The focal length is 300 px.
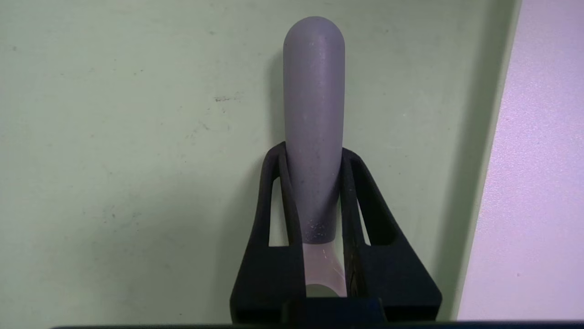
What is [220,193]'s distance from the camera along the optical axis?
0.429 feet

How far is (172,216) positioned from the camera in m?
0.13

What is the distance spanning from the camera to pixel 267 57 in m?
0.13

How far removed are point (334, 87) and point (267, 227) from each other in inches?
2.66

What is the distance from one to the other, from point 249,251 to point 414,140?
0.280 ft

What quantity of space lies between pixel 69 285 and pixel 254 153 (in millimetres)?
102

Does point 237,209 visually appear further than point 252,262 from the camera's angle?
Yes

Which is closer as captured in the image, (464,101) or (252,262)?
(252,262)

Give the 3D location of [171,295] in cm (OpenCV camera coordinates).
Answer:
(-5.4, 5.7, 13.0)

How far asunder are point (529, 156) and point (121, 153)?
0.604ft

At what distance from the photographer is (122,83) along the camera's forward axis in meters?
0.13

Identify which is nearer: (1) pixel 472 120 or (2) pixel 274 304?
(2) pixel 274 304

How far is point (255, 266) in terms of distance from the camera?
0.09m

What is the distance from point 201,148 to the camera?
131mm

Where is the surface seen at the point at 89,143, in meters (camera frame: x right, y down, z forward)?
(-0.091, -0.010, 0.132)

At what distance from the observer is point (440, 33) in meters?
0.13

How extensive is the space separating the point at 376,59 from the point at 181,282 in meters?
0.13

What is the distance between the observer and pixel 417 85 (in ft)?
0.43

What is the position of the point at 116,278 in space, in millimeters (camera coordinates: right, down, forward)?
(-78, 50, 130)

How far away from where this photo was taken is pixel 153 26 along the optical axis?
13.3cm

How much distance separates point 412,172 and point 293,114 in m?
0.06
